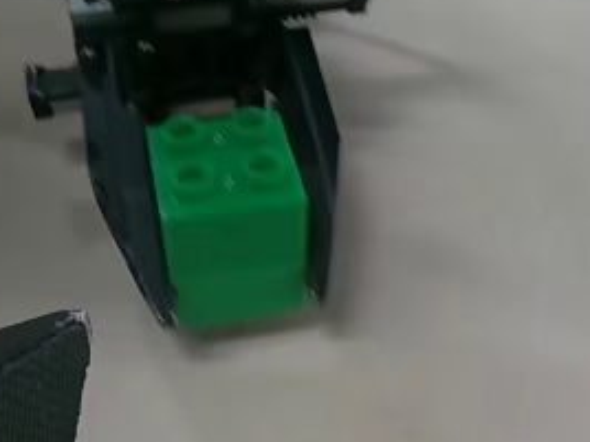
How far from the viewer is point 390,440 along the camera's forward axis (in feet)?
0.624

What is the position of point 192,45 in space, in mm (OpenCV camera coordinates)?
(-26, -44, 220)

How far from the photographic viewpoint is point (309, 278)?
0.203 m

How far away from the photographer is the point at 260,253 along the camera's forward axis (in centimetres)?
19.3

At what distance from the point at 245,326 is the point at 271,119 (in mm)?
50

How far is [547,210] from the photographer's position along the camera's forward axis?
0.238 m

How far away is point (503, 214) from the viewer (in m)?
0.237

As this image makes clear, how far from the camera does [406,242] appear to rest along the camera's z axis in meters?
0.229

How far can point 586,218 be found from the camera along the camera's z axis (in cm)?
23.6

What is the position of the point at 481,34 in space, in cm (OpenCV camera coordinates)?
(6.4, -6.4, 29.8)

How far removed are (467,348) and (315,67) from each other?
3.18 inches

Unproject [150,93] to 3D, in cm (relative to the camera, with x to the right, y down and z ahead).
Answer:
(-3.6, -3.2, 21.9)

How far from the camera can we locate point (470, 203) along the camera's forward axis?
0.240 meters

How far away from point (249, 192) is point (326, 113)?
4.2 centimetres

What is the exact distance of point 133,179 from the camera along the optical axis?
201mm

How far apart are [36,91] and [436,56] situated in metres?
0.129
